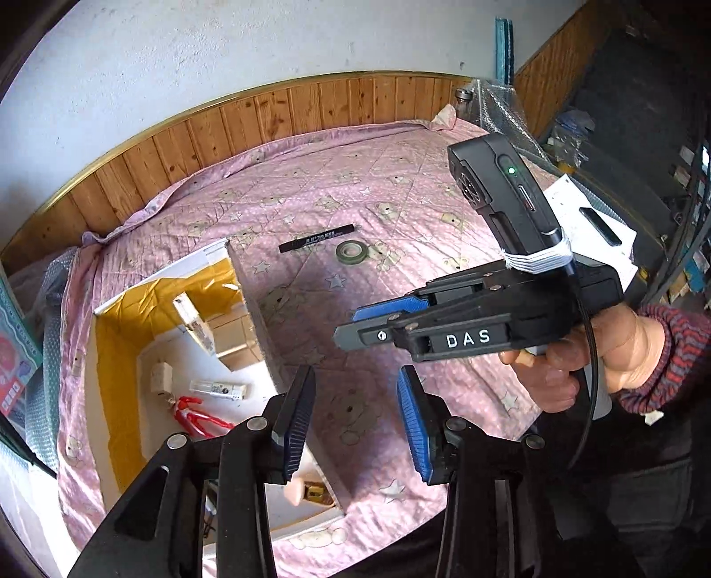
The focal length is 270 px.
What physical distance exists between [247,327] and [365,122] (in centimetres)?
76.0

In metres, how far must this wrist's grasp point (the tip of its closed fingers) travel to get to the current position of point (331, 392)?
0.188

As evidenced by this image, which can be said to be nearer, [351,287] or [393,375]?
[393,375]

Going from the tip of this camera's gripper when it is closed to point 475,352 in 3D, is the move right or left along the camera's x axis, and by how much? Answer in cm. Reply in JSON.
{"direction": "right", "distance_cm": 5.6}

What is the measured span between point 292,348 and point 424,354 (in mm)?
245

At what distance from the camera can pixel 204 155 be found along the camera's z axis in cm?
55.3

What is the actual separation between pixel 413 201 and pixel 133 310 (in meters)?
0.529

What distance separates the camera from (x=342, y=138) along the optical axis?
2.359 ft

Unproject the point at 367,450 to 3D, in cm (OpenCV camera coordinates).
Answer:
(1.2, 15.8, 26.0)

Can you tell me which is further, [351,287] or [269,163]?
[269,163]

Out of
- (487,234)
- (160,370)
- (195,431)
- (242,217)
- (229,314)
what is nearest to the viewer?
(195,431)

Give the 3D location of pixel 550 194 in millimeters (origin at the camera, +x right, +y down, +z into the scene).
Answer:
(522, -285, 552)

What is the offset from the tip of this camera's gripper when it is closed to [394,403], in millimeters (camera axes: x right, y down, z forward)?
(44, 80, 160)

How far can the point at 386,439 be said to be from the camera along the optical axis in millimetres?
263

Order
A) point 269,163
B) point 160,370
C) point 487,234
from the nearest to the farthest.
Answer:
point 160,370
point 487,234
point 269,163

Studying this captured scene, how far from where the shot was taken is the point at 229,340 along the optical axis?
0.292m

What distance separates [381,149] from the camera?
2.277ft

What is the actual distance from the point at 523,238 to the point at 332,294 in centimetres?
30.2

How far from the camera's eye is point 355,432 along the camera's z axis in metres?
0.273

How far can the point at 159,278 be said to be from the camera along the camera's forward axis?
271mm

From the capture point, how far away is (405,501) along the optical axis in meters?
0.221

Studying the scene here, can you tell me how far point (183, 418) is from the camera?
0.263 metres

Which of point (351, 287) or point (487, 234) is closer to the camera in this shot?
point (351, 287)

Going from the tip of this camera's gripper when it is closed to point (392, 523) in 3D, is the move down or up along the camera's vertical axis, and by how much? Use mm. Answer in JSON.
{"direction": "down", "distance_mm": 192}

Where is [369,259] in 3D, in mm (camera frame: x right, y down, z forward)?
(21, -66, 429)

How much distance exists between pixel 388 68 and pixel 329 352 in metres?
0.854

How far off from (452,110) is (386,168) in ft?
1.564
